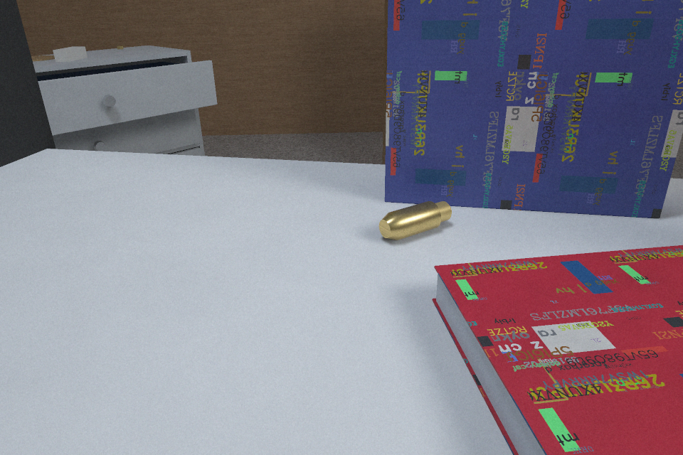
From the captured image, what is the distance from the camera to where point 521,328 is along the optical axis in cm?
21.3

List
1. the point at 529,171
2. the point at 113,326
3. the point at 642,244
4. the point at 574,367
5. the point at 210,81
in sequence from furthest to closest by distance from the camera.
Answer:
the point at 210,81 > the point at 529,171 > the point at 642,244 > the point at 113,326 > the point at 574,367

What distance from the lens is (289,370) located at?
223mm

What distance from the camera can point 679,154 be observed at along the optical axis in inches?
102.34

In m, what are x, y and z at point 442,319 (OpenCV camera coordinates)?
(0.051, 0.046, 0.254)

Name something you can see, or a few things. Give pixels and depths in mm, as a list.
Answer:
- plug (414, 220): 330 mm

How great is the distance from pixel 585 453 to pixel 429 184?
0.813 ft

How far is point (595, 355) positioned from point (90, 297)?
0.251 m

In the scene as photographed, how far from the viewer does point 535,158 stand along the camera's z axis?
357 mm

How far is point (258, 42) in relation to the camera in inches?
114.33

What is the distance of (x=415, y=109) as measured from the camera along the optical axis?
36.0 cm

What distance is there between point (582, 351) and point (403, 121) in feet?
0.702

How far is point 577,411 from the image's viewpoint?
0.171 meters

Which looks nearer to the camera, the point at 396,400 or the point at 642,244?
the point at 396,400

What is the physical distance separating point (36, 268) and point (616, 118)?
38.1 centimetres

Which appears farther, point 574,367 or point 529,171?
point 529,171

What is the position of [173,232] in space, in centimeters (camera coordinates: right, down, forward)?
(-11.7, 0.3, 35.5)

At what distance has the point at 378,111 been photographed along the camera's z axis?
10.092 feet
